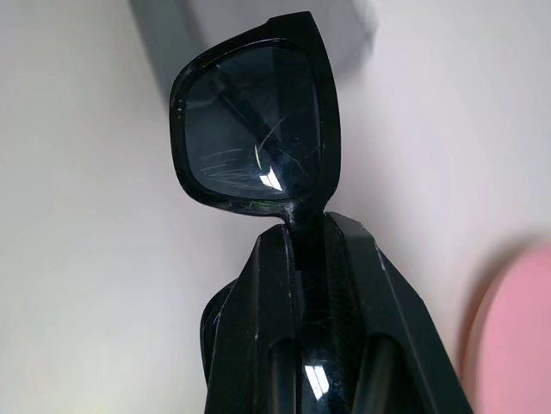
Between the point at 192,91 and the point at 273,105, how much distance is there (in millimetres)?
29

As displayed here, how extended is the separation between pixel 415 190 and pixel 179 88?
0.179 meters

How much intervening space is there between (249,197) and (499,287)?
8.05 inches

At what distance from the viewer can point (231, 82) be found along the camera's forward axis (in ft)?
0.365

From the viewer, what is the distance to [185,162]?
113mm

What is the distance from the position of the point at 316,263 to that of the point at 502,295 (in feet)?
0.634

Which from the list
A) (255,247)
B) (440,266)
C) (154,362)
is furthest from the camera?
(440,266)

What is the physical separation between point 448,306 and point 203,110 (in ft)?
0.622

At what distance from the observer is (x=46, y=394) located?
14.3 cm

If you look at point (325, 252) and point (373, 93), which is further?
point (373, 93)

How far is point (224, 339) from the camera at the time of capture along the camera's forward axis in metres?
0.062

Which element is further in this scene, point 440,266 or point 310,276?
point 440,266

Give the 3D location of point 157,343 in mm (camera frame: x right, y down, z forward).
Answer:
(-55, 66, 161)

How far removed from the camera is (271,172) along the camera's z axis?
4.14 inches

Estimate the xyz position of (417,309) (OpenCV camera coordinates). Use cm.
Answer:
(2.8, 2.0, 6.6)

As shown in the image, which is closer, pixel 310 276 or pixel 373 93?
pixel 310 276

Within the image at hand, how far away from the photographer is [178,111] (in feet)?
0.376

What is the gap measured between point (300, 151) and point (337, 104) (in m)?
0.019

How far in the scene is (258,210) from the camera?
104mm

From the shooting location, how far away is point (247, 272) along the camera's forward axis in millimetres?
75

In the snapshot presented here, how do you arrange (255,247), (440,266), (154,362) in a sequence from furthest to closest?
(440,266), (154,362), (255,247)

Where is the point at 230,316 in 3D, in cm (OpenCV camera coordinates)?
(-0.8, 2.1, 6.5)

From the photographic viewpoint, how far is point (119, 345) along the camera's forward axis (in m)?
0.157
